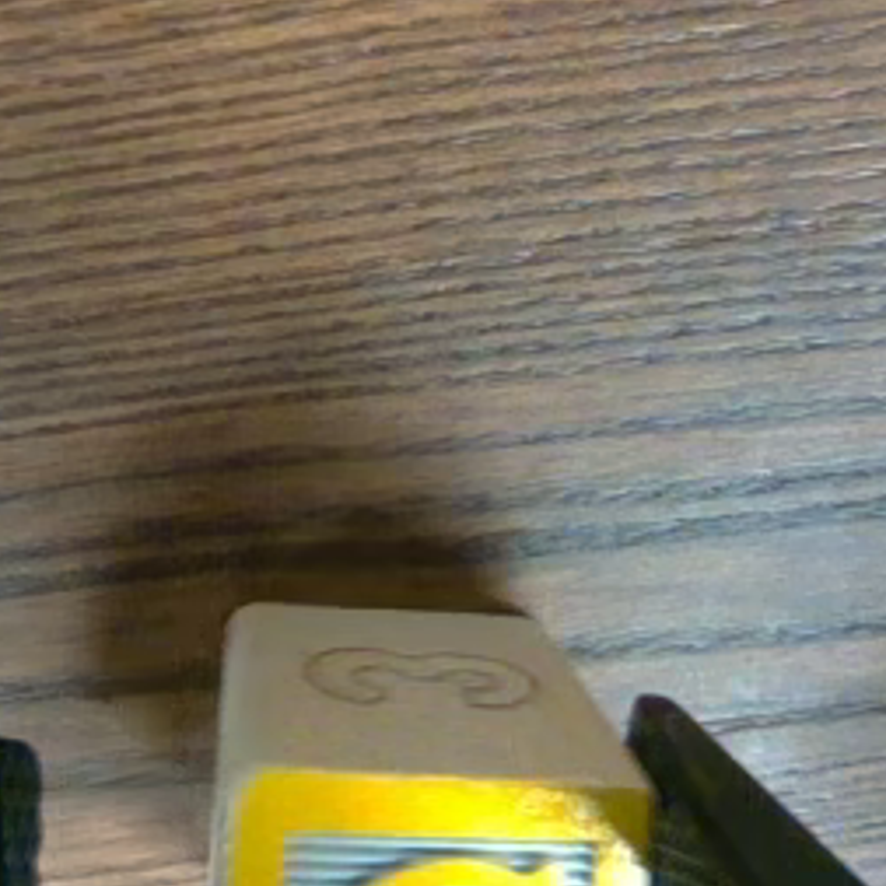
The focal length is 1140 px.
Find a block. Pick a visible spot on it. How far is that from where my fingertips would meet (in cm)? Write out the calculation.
Where the fingertips would meet: pixel (273, 786), depth: about 9.5 cm
Block: pixel (435, 803), depth: about 7.7 cm
Ahead = object depth - fingertip depth = 7.7 - 9.5 = -1.8 cm
Right of the fingertips: about 1.1 cm
Down from the fingertips: about -0.5 cm
Straight-line distance = sqrt(ahead^2 + right^2 + down^2) = sqrt((-1.8)^2 + 1.1^2 + (-0.5)^2) = 2.2 cm
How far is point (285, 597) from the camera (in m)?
0.11
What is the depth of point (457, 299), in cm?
10.2
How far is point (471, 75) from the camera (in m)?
0.10
